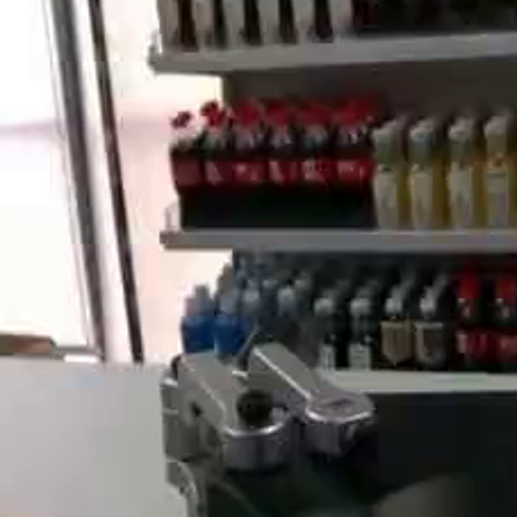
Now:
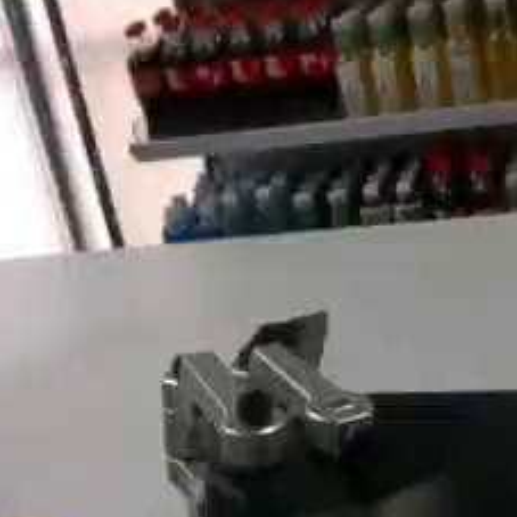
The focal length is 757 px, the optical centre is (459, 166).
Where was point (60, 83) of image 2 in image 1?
[103, 157]
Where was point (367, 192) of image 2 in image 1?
[391, 306]
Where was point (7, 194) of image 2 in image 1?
[35, 260]
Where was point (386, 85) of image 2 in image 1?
[420, 200]
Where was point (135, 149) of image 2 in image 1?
[165, 236]
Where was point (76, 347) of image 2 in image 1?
[69, 483]
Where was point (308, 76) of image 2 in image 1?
[344, 183]
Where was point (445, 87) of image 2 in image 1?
[479, 209]
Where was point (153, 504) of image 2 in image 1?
out of view
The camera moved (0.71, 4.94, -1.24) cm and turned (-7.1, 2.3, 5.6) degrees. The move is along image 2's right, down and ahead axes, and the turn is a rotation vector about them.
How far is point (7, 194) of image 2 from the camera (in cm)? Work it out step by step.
Same point in image 1: (35, 260)
Lens distortion: small
With the camera's turn undone = (35, 260) rotated by (7.1, -2.3, -5.6) degrees = (6, 210)
Disparity in y = 210 - 194 = 16 px
Pixels from centre = 210 - 166 = 44 px
Depth = (focal length * move down - pixels from centre * move ahead) / disparity = (757 * 4.94 - 44 * (-1.24)) / 16 = (3739.58 - (-54.56)) / 16 = 3794.14 / 16 = 237.1 cm
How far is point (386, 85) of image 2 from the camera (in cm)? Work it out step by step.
Same point in image 1: (420, 200)
Lens distortion: small
With the camera's turn undone = (420, 200) rotated by (7.1, -2.3, -5.6) degrees = (388, 111)
Disparity in y = 111 - 85 = 26 px
Pixels from centre = 111 - 166 = -55 px
Depth = (focal length * move down - pixels from centre * move ahead) / disparity = (757 * 4.94 - (-55) * (-1.24)) / 26 = (3739.58 - 68.2) / 26 = 3671.38 / 26 = 141.2 cm
